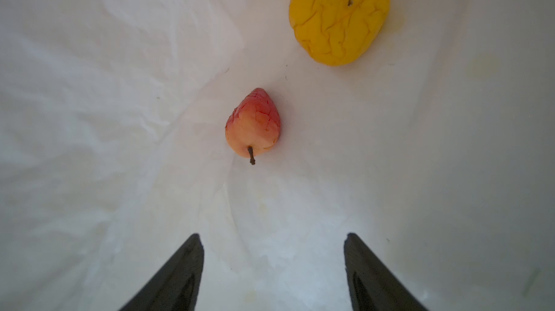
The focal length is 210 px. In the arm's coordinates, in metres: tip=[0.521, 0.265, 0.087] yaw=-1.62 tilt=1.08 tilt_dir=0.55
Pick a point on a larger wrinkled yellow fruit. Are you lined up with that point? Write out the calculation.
Larger wrinkled yellow fruit: at (340, 7)
Going straight down, the gripper lands at: (348, 231)
Offset right in the picture ≈ 0.036 m, ignoring height (the point only appears left of the landing spot because of the viewpoint)
Offset up in the picture ≈ 0.127 m
Picture right, in the arm's axes = (cos(yaw), sin(yaw)) = (cos(-1.62), sin(-1.62)) = (-0.049, -0.999)
Picture up, in the arm's axes = (-sin(yaw), cos(yaw)) = (0.999, -0.049)
Move = offset right × picture right + offset up × picture up = 0.036 × (-0.049, -0.999) + 0.127 × (0.999, -0.049) = (0.125, -0.042) m
New position = tip + move = (0.521, 0.265) + (0.125, -0.042) = (0.646, 0.223) m
Length of the move = √(0.125² + (-0.042)²) = 0.132 m
Lined up (within 0.02 m)? 0.132 ≥ 0.02, so no
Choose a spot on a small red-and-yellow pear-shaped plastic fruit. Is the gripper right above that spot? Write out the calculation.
Small red-and-yellow pear-shaped plastic fruit: at (253, 124)
Going straight down, the gripper lands at: (348, 231)
Offset right in the picture ≈ -0.058 m
Offset up in the picture ≈ 0.080 m
Picture right, in the arm's axes = (cos(yaw), sin(yaw)) = (cos(-1.62), sin(-1.62)) = (-0.049, -0.999)
Picture up, in the arm's axes = (-sin(yaw), cos(yaw)) = (0.999, -0.049)
Move = offset right × picture right + offset up × picture up = -0.058 × (-0.049, -0.999) + 0.080 × (0.999, -0.049) = (0.083, 0.054) m
New position = tip + move = (0.521, 0.265) + (0.083, 0.054) = (0.604, 0.319) m
Length of the move = √(0.083² + 0.054²) = 0.099 m
Lined up (within 0.02 m)? 0.099 ≥ 0.02, so no
